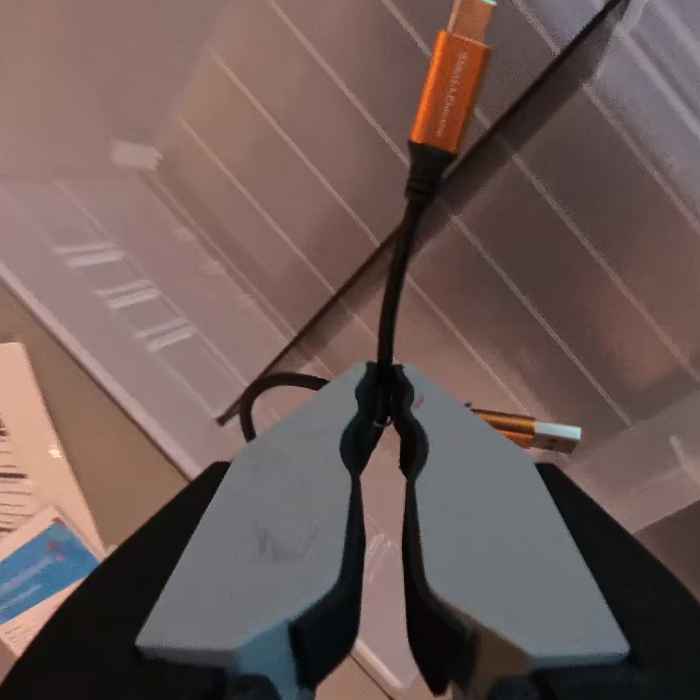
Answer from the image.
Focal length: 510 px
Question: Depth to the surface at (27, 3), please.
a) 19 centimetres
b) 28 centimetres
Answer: a) 19 centimetres

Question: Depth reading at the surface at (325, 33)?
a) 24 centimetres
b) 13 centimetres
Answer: a) 24 centimetres

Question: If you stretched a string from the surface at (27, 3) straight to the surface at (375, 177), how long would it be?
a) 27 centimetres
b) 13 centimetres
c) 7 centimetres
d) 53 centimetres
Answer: b) 13 centimetres

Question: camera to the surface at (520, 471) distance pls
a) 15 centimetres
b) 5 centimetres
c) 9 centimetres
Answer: c) 9 centimetres

